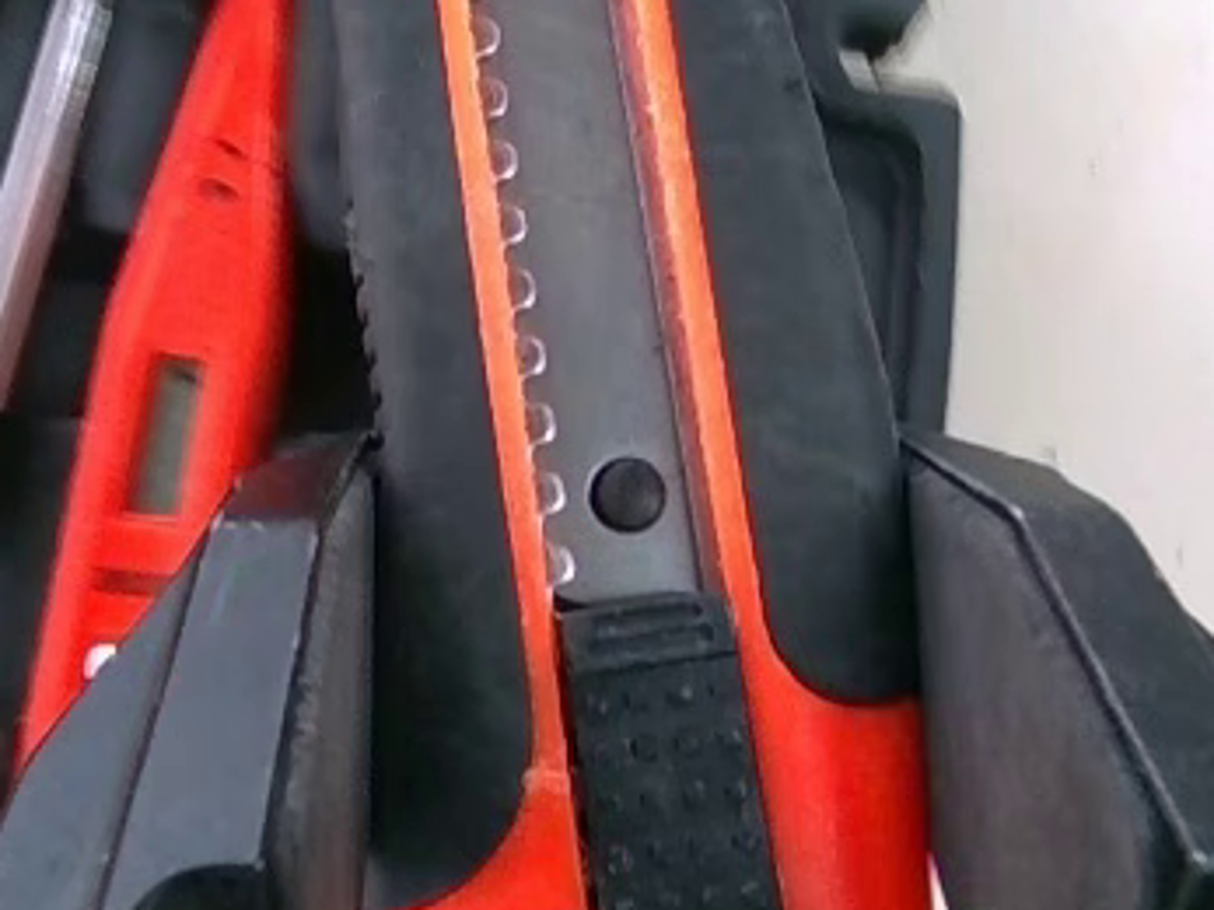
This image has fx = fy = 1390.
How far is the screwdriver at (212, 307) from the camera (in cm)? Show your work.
Physical span ≈ 1.8 cm
Opposite edges: (112, 288), (284, 322)
Span in the image = √((284 − 112)² + (322 − 288)²) = 175 px
Distance from the camera = focal length × physical span ÷ span in the image = 1390 × 1.8 ÷ 175 = 14.3 cm
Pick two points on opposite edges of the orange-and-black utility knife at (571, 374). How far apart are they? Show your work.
Physical span ≈ 3.7 cm
Opposite edges: (376, 381), (880, 363)
Span in the image = √((880 − 376)² + (381 − 363)²) = 504 px
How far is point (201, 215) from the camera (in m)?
0.148
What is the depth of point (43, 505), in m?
0.146
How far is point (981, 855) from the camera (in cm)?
8.2
